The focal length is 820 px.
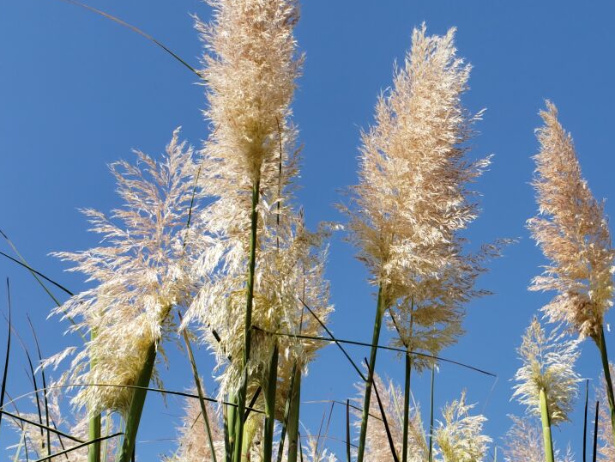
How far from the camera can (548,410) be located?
3358mm

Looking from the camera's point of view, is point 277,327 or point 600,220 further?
point 600,220

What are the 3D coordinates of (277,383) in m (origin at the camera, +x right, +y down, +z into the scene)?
(-0.08, 0.45, 2.46)

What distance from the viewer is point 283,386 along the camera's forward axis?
2.45 m

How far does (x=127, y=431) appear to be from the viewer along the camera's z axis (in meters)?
1.96

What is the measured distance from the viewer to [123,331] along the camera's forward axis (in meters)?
2.13

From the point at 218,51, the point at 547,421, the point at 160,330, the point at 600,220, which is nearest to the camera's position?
the point at 160,330

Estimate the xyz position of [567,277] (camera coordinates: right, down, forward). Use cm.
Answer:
(121, 22, 369)

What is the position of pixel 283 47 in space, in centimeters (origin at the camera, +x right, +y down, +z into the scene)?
(-7, -55, 252)

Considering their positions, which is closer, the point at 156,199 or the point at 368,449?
the point at 156,199

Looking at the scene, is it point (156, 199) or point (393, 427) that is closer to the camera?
point (156, 199)

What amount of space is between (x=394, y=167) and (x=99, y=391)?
1313mm

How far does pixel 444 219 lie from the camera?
2.88 meters

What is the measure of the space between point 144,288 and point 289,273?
0.40m

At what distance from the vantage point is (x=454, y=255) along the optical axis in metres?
2.90

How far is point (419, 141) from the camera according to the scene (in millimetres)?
2910

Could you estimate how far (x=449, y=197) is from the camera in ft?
9.54

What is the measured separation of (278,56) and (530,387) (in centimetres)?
179

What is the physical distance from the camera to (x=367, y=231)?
287cm

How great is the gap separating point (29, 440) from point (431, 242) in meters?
1.43

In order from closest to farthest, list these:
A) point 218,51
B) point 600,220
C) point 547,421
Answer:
point 218,51
point 547,421
point 600,220

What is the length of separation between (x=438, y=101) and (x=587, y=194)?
3.89ft

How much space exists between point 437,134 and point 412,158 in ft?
0.42
